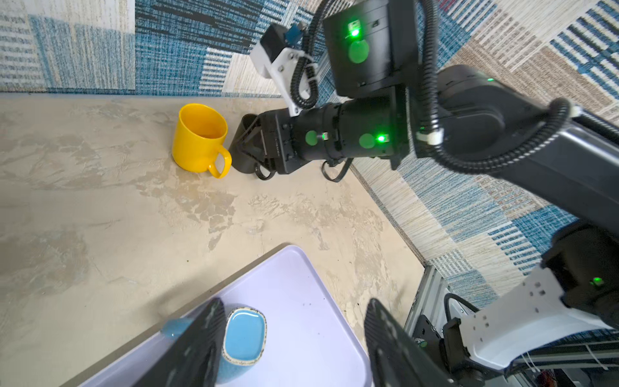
**Question:** Does the end effector have to travel left to line up with the blue mug at (244, 334)? Answer yes or no.
**Answer:** Yes

**Question:** How far in front of the tool tip does the blue mug at (244, 334) sit along the gripper's pointing direction, ignoring sideways offset, in mm?
**Answer:** Approximately 77 mm

